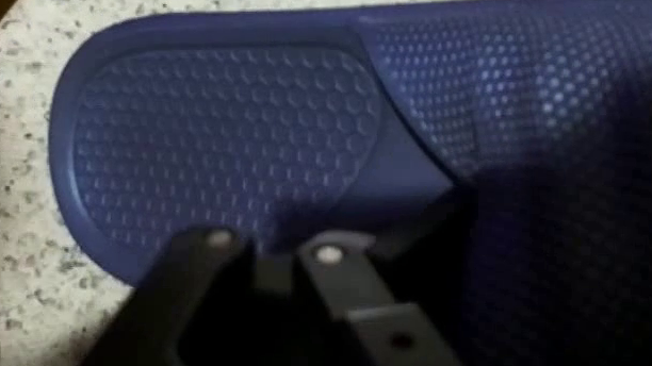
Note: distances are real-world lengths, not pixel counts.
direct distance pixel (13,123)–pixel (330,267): 9.1 in
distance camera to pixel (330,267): 4.8 in
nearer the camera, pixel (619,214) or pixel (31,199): pixel (619,214)
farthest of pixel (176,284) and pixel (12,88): pixel (12,88)
